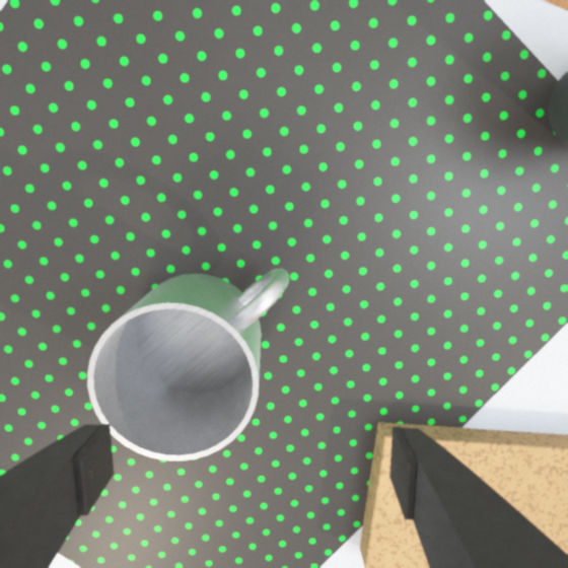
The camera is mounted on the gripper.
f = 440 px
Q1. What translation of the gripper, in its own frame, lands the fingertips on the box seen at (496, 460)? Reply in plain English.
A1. Roughly 16.0 cm to the right, 12.3 cm down and 18.3 cm forward.

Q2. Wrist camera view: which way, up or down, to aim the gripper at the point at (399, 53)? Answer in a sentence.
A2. The answer is up.

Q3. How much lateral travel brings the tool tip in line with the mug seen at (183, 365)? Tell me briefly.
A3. Best guess: 6.6 cm to the left.

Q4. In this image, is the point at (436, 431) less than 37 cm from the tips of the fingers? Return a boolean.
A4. True

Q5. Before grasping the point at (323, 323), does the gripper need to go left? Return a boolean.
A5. False

